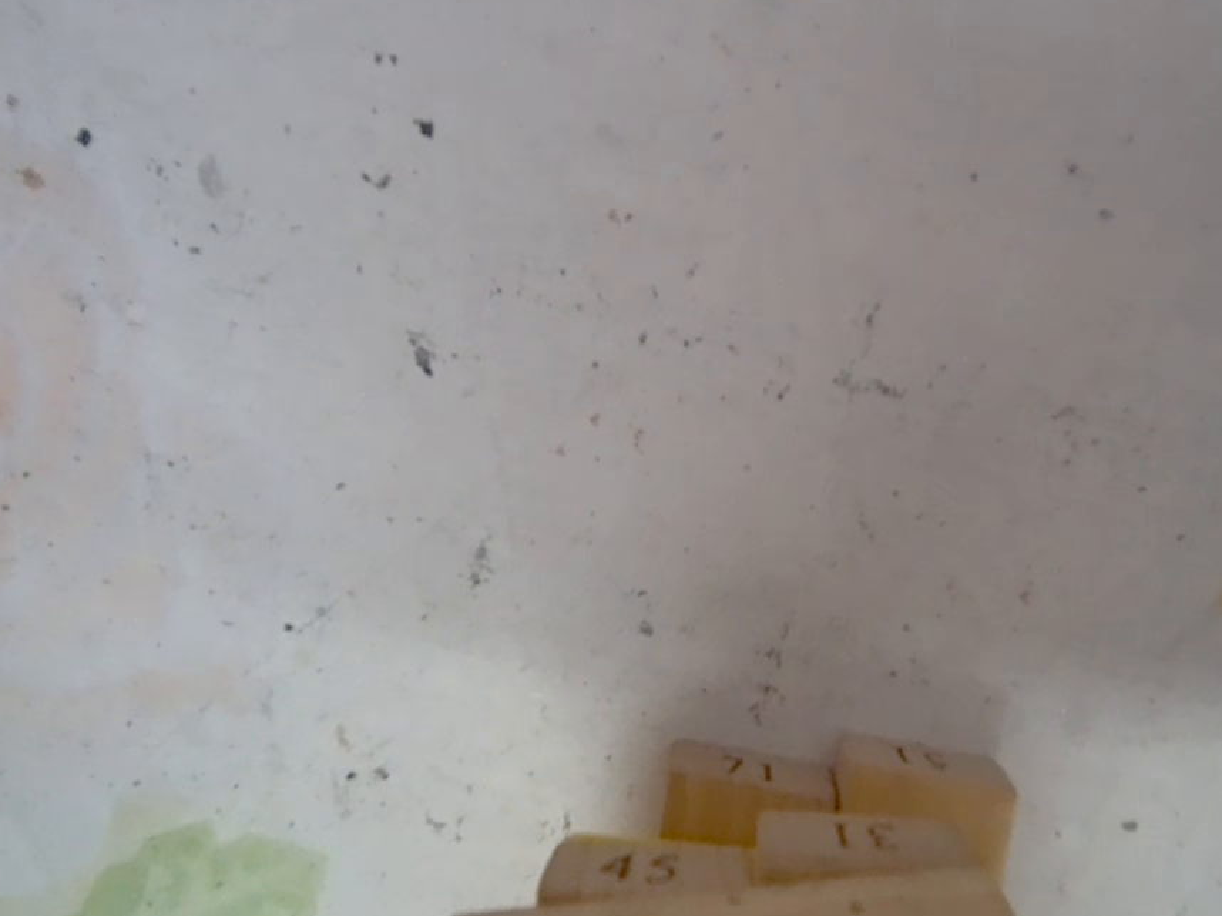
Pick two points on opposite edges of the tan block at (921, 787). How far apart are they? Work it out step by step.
Physical span ≈ 2.6 cm
Edges: (838, 751), (1012, 826)
Span in the image = √((1012 − 838)² + (826 − 751)²) = 189 px
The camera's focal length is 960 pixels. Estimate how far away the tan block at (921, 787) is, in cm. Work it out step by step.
Distance from the camera = focal length × physical span ÷ span in the image = 960 × 2.6 ÷ 189 = 13.2 cm
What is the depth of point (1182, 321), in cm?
14.0
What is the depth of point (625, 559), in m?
0.147
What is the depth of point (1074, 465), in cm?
14.3
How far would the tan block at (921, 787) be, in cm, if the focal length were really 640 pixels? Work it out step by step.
Distance from the camera = focal length × physical span ÷ span in the image = 640 × 2.6 ÷ 189 = 8.8 cm
